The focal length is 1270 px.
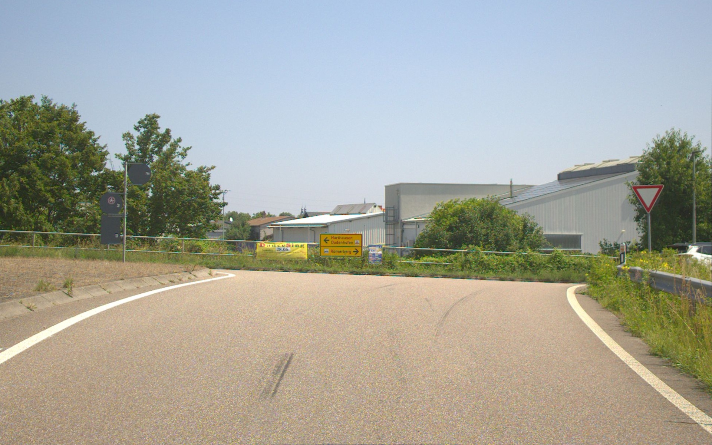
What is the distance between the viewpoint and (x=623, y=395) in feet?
34.7

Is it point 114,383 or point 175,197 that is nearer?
point 114,383

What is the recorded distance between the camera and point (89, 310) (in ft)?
52.1

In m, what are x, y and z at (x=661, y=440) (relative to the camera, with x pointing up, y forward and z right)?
(-1.48, 8.50, 2.06)

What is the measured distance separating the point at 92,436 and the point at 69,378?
7.85 ft

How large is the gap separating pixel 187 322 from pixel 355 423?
6.62 meters

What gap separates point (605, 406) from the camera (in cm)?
985

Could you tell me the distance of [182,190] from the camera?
180 ft

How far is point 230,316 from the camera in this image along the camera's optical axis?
15.8 metres

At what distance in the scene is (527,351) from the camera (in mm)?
13557

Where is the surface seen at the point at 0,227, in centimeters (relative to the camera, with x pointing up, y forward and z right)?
(-36, 5153, -1434)

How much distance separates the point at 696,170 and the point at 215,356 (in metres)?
48.3

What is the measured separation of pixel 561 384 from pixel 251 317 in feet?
18.8

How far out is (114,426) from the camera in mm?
8352

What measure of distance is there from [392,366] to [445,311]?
661cm

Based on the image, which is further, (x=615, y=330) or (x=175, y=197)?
(x=175, y=197)

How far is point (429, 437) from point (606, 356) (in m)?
5.53

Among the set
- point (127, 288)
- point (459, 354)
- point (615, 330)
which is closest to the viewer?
point (459, 354)

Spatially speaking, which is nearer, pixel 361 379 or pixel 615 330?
pixel 361 379

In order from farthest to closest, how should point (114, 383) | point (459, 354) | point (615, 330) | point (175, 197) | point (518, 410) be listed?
point (175, 197) > point (615, 330) > point (459, 354) > point (114, 383) > point (518, 410)

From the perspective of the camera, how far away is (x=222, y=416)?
8.80 meters

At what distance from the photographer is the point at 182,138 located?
55824 millimetres

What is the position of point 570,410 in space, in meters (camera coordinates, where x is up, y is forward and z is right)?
(-1.43, 9.50, 1.62)
